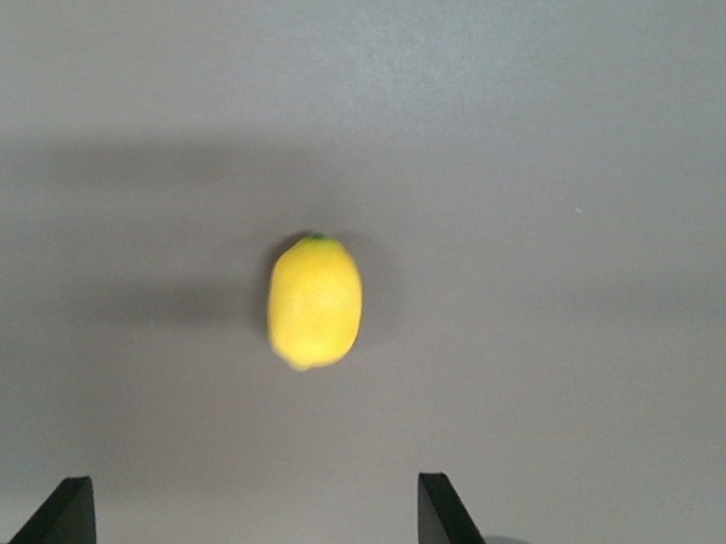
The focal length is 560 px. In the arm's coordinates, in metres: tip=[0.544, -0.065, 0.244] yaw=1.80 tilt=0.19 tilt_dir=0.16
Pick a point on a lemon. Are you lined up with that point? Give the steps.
Lemon: pixel (315, 287)
Spot straight below the gripper: (276, 281)
Offset right in the picture ≈ 0.025 m
Offset up in the picture ≈ 0.000 m
Picture right, in the arm's axes = (cos(yaw), sin(yaw)) = (cos(1.80), sin(1.80)) = (-0.227, 0.974)
Picture up, in the arm's axes = (-sin(yaw), cos(yaw)) = (-0.974, -0.227)
Move = offset right · picture right + offset up · picture up = 0.025 · (-0.227, 0.974) + 0.000 · (-0.974, -0.227) = (-0.006, 0.024) m
Target = tip + move = (0.544, -0.065) + (-0.006, 0.024) = (0.538, -0.041) m
Length of the move = √((-0.006)² + 0.024²) = 0.025 m
Lined up (within 0.02 m)? 0.025 ≥ 0.02, so no
